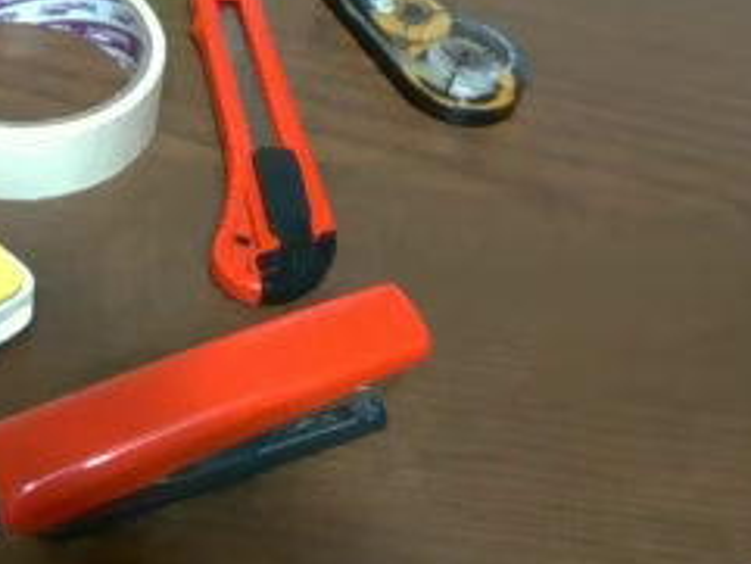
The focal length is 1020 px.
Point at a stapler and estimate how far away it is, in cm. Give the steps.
Location: (200, 409)
Endpoints: (180, 354), (227, 483)
Apparent size = √((227 - 180)² + (483 - 354)²) = 137 px
True size ≈ 3.2 cm
Distance = focal length · true size / apparent size = 1020 · 3.2 / 137 = 23.8 cm
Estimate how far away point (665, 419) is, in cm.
28.2
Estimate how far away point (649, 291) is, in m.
0.31
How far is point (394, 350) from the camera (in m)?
0.25
